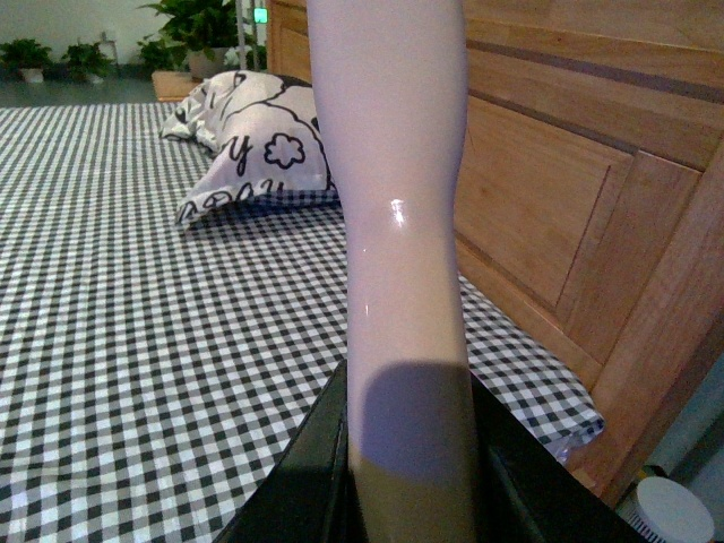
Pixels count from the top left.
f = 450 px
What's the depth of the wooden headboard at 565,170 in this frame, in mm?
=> I'd say 500mm.
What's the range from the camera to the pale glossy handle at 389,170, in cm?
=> 9.5cm.
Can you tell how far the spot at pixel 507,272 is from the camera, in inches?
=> It's roughly 24.1in from the lens.
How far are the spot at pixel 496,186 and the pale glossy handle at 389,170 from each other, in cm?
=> Around 55.1cm.
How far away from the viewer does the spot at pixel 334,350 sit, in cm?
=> Depth: 51.9cm.
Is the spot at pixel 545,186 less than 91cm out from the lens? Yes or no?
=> Yes
